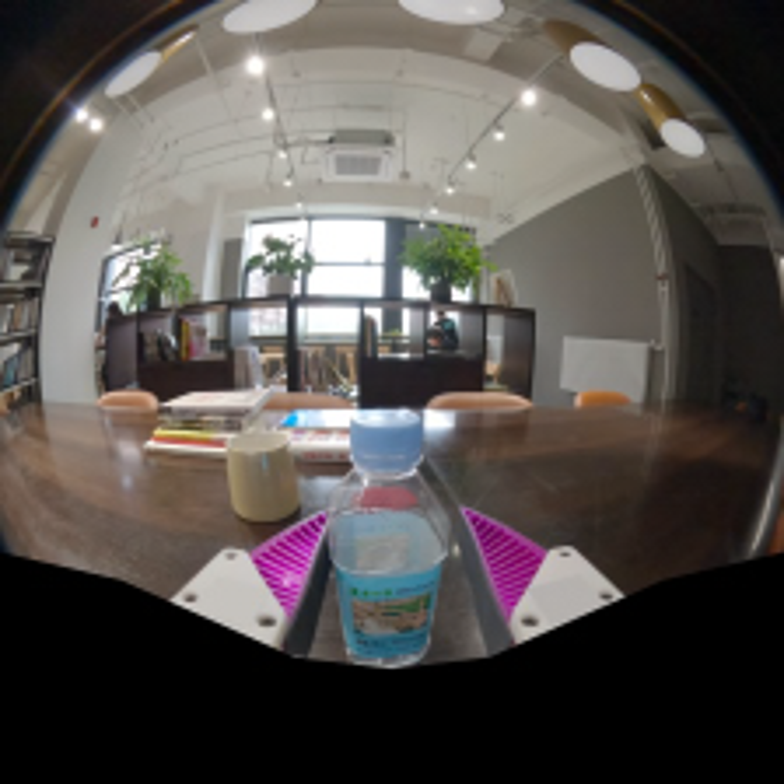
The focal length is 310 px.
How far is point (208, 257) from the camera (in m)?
4.86
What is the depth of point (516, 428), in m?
0.72
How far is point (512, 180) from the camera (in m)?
4.16
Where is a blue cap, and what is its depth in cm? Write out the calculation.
Position in the image: (386, 442)
Opposite edges: (351, 441), (421, 441)
Span in pixels = 421 - 351 = 70 px
Real span ≈ 2.9 cm
Depth = focal length · real span / span in pixels = 310 · 2.9 / 70 = 12.8 cm
